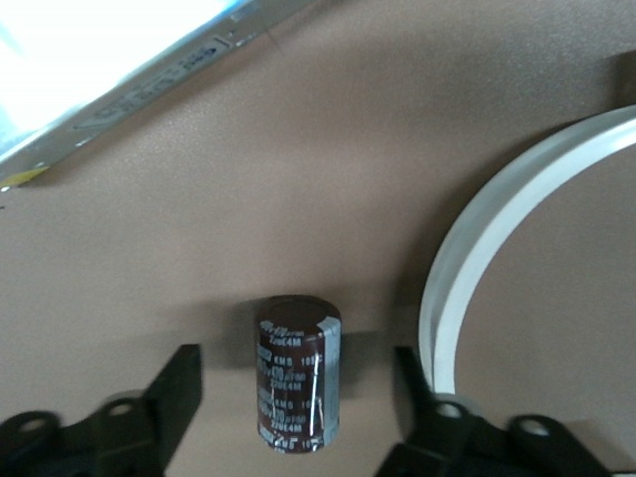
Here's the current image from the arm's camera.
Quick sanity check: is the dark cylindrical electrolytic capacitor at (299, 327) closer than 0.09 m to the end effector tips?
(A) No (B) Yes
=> B
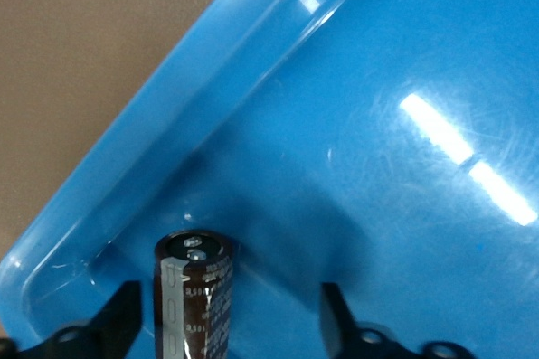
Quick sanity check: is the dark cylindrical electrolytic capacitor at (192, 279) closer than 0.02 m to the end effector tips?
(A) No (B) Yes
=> A
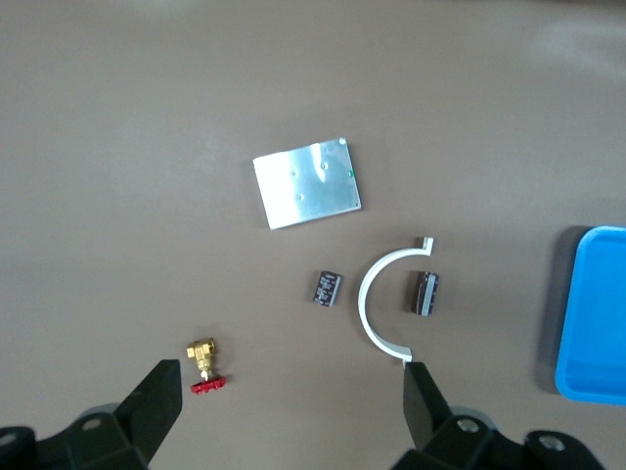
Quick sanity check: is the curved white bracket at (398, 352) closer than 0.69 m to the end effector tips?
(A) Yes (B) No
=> A
